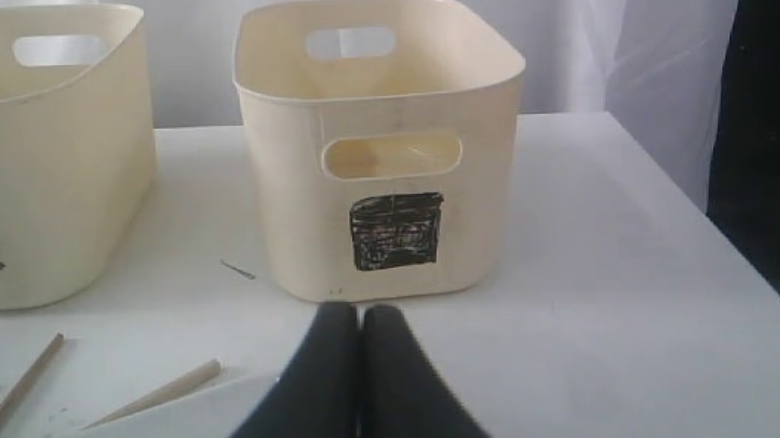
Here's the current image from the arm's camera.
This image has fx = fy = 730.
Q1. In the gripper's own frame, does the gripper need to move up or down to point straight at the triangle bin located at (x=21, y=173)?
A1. Down

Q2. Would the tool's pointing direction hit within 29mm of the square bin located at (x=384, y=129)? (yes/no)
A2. No

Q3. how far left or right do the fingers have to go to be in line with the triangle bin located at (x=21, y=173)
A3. Left 18.9cm

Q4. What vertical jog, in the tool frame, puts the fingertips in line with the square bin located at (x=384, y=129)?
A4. Down 4.8cm

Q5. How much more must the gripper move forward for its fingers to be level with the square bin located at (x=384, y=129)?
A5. 26.0cm

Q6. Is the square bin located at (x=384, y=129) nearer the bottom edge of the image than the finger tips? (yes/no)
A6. No

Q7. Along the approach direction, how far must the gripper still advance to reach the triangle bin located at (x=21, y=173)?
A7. 29.1cm

